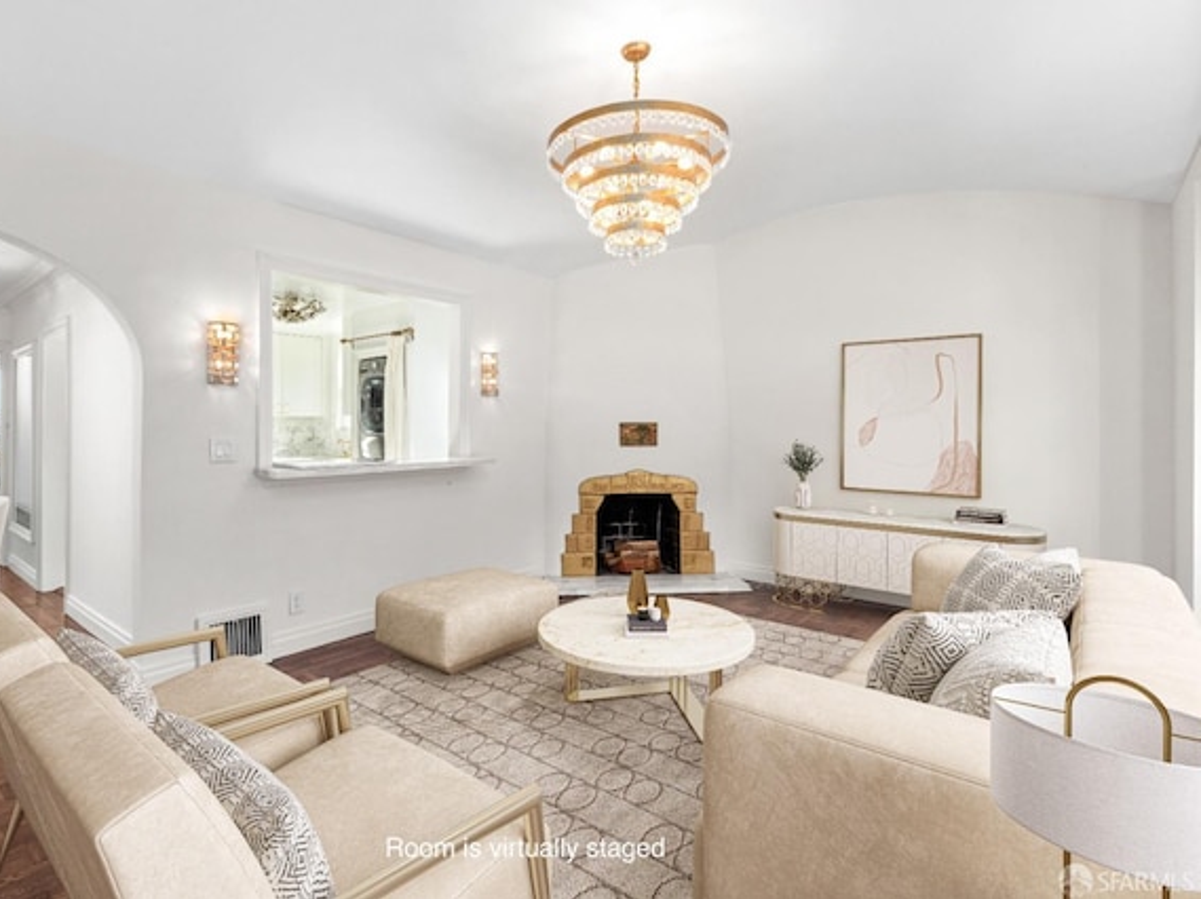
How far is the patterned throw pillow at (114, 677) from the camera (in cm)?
151.1
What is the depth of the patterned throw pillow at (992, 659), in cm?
152.0
